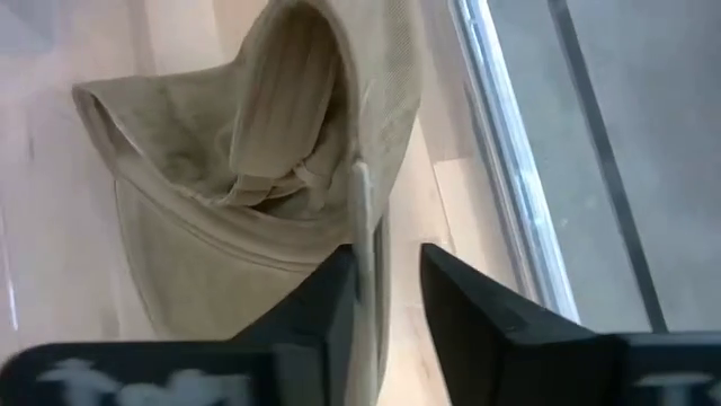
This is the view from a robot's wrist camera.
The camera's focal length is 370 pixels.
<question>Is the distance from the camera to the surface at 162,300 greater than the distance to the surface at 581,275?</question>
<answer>nope</answer>
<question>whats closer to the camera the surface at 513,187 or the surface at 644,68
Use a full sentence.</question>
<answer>Depth-wise, of the surface at 513,187 and the surface at 644,68, the nearer is the surface at 513,187.</answer>
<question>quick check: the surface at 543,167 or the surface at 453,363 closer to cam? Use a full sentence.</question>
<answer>Comparing how far the surface at 543,167 and the surface at 453,363 are from the camera, the nearer is the surface at 453,363.</answer>
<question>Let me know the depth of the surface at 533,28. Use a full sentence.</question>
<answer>The photo places the surface at 533,28 at a depth of 4.5 feet.</answer>
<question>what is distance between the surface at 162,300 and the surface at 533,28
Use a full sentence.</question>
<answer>The real-world distance between the surface at 162,300 and the surface at 533,28 is approximately 5.1 feet.</answer>
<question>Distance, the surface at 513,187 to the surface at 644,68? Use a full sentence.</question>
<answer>The surface at 644,68 lies at a distance from the surface at 513,187 of about 5.5 feet.</answer>
